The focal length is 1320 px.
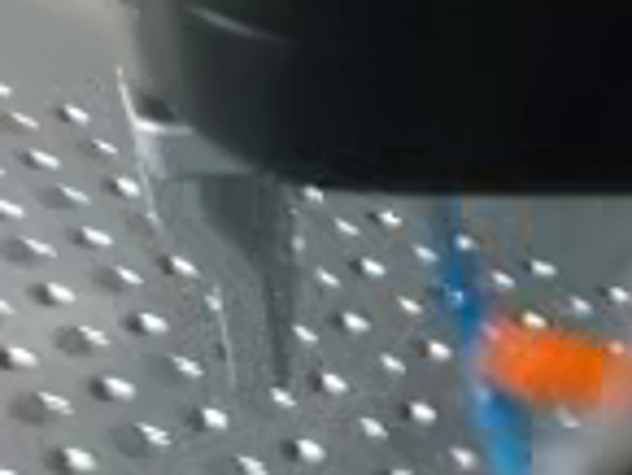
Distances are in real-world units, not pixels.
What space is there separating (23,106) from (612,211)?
0.495 feet

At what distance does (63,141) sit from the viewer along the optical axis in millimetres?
318

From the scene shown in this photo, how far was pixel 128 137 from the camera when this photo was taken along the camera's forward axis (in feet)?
1.066

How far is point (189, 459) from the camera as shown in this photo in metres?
0.255

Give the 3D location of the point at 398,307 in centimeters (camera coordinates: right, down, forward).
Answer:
(1.9, 1.6, 30.1)

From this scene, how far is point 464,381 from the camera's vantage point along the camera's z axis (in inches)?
11.24

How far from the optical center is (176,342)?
0.277 m

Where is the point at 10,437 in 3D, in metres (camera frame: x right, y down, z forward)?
(-0.056, 0.037, 0.250)

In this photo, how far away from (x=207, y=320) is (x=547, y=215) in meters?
0.102

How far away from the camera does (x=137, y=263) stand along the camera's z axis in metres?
0.293

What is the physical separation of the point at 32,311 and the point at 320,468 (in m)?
0.067

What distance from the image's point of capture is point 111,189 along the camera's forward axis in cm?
31.2

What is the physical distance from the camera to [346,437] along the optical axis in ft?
0.875

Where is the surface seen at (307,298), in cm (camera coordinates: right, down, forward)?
(-0.2, 1.4, 29.5)

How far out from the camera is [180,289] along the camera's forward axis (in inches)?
11.39
